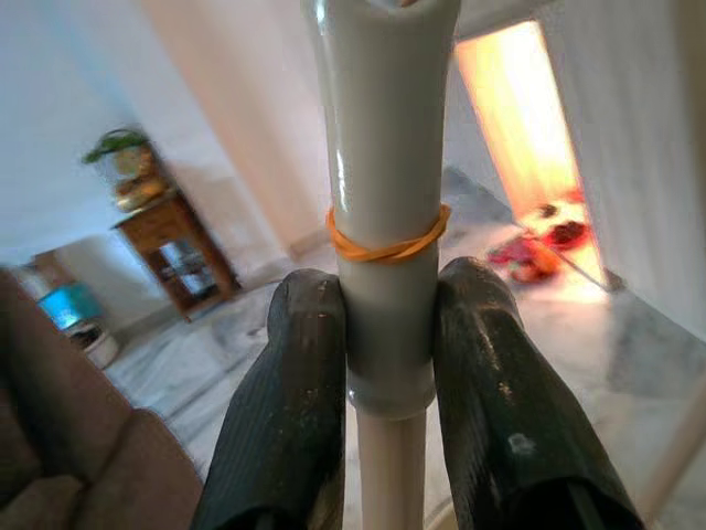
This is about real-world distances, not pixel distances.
<question>Next, the distance between the spot at [579, 424] and the spot at [93, 406]. No need to be exact.</question>
<answer>39 inches.</answer>
<question>How far does the camera sit from the spot at [412, 342]? No need to be exact.</question>
<answer>4 inches.</answer>
<question>Depth estimate for the spot at [56, 350], please. No need to be exact.</question>
<answer>33 inches.</answer>
<question>Tell me the distance from the viewpoint to the spot at [93, 406]. No need to be exact.</question>
<answer>33 inches.</answer>
<question>What's the camera depth reading for the spot at [359, 175]? No need to be exact.</question>
<answer>3 inches.</answer>
<question>I'd like the distance from the camera to the spot at [419, 348]. No need to be exact.</question>
<answer>4 inches.</answer>
